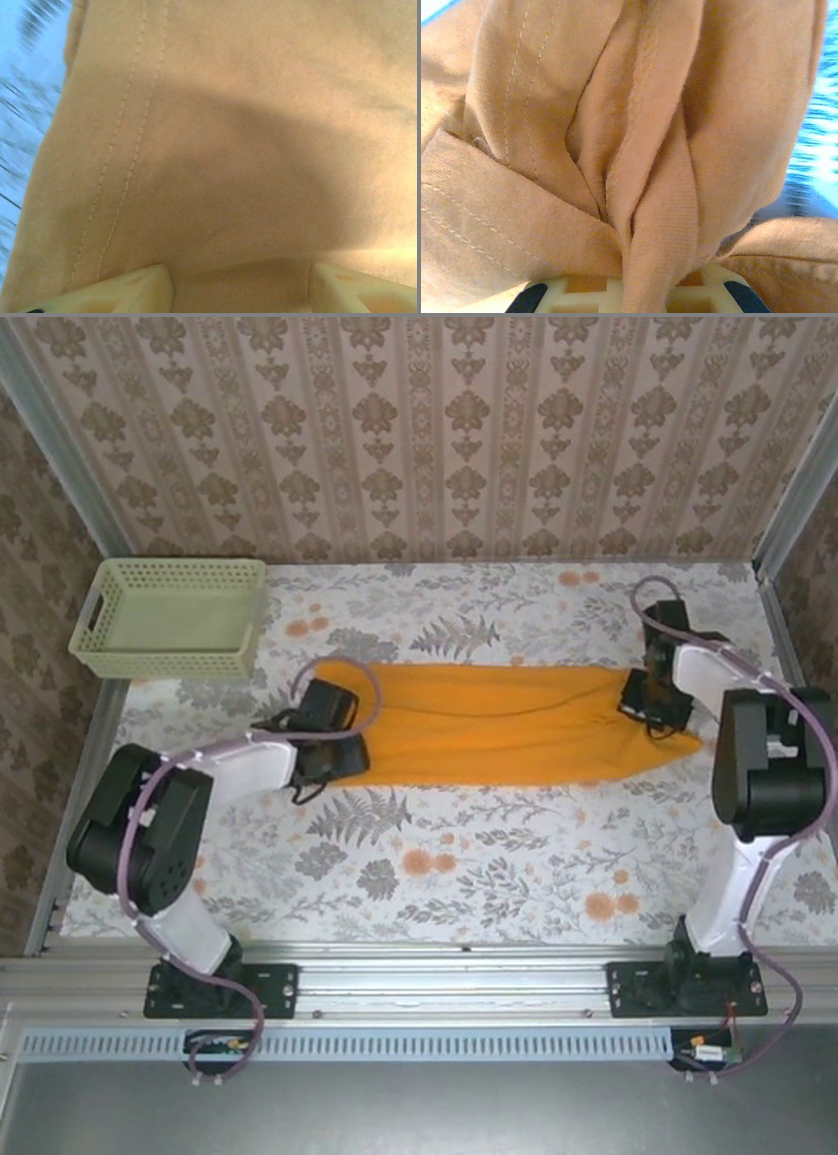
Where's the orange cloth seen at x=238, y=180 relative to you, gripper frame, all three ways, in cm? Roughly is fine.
Left 0 centimeters; up 3 centimeters; forward 1 centimeter
